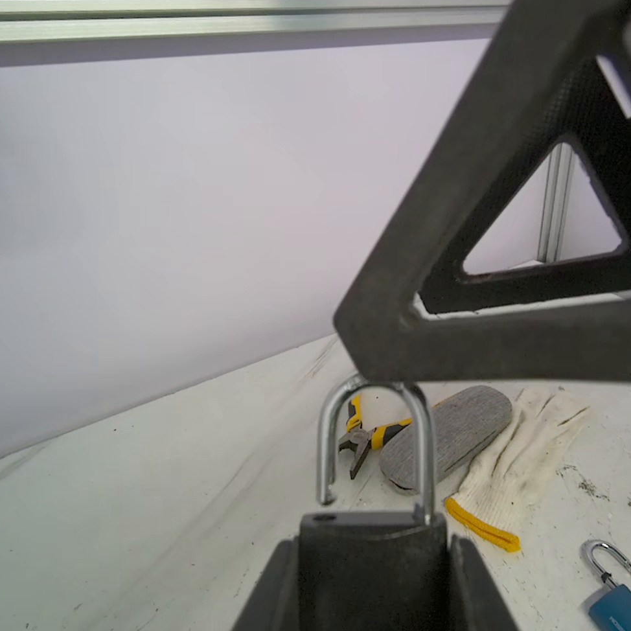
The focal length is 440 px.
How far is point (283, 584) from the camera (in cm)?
7.9
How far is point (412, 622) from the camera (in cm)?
8.6
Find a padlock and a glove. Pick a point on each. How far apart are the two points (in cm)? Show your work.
Padlock: pixel (373, 558), depth ≈ 8.7 cm
Glove: pixel (512, 469), depth ≈ 41.0 cm
Offset across the image ≈ 15.4 cm
Depth offset = 41.0 − 8.7 = 32.3 cm
Distance = √(offset across the image² + depth offset²) = √(15.4² + 32.3²) = 35.8 cm
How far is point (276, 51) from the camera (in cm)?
50.0
